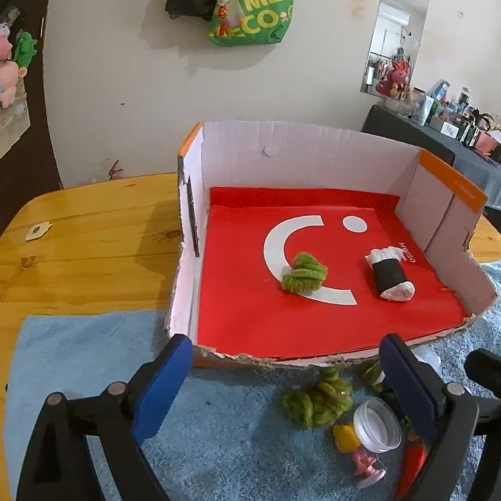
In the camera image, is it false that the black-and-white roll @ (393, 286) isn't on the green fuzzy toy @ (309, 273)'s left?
no
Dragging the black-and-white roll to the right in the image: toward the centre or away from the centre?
away from the centre
